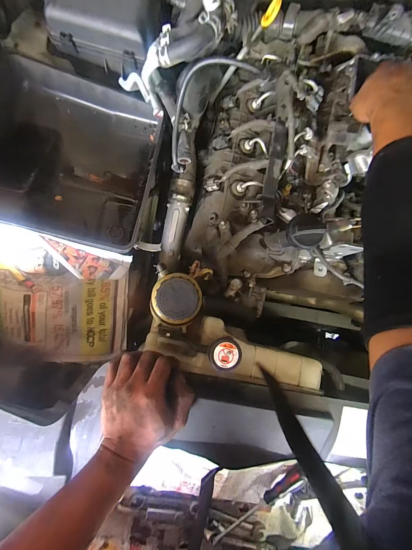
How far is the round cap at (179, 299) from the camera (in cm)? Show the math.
Edges: (176, 273), (176, 325)
Real span ≈ 8.2 cm
Span in pixels = 325 - 273 = 52 px
Focal length ≈ 270 px
Distance from the camera = focal length * real span / span in pixels = 270 * 8.2 / 52 = 42.6 cm
